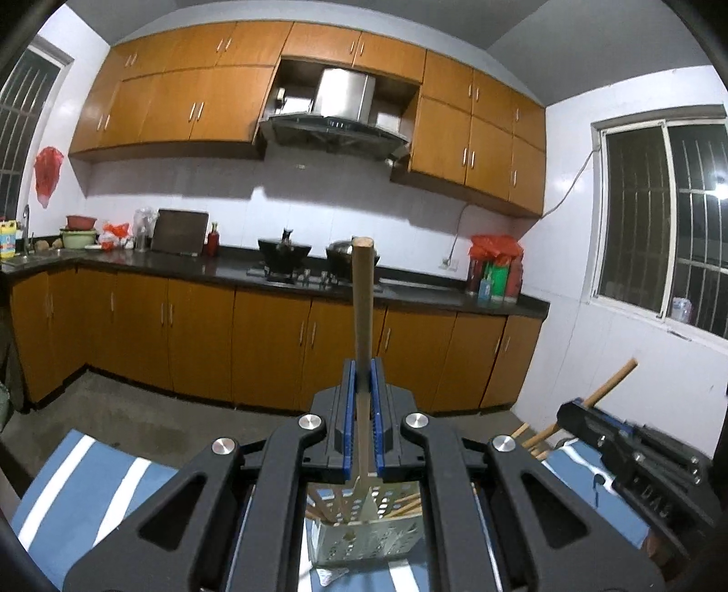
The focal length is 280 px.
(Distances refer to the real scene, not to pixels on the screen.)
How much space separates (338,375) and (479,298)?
3.615ft

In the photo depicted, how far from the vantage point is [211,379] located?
132.9cm

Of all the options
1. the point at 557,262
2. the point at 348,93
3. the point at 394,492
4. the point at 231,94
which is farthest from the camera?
the point at 557,262

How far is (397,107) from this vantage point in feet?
5.732

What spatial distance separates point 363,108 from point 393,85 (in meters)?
0.319

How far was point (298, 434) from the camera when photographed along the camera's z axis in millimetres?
71

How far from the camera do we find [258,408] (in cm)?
145.6

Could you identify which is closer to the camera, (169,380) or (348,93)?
(169,380)

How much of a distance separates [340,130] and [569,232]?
5.263 feet

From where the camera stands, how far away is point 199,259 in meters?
1.526

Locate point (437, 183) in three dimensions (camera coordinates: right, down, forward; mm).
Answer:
(489, -737, 1698)

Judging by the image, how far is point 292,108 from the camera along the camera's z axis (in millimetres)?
1607

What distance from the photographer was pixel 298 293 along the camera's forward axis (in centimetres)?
132.5

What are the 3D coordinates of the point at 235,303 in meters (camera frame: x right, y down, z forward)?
(-0.619, 0.036, 1.270)

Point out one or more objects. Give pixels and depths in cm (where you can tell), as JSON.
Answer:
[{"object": "wooden-handled utensil", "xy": [364, 291]}, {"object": "kitchen cabinets", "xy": [191, 336], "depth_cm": 125.6}]

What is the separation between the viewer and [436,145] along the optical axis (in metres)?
1.505

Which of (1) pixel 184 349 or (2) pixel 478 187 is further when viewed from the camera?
(2) pixel 478 187

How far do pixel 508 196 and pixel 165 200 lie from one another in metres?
2.418
